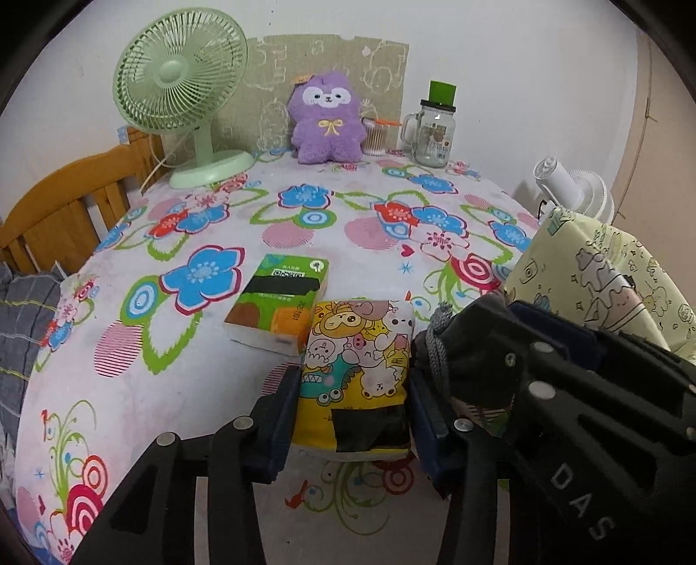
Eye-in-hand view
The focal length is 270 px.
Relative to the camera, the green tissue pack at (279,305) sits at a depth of 163 mm.
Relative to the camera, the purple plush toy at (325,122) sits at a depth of 396 mm.
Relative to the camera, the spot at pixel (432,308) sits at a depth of 205 mm.
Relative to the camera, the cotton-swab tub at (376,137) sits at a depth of 474 mm.
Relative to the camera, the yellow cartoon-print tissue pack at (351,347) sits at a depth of 117 mm.
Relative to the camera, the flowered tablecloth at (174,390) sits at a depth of 141 mm.
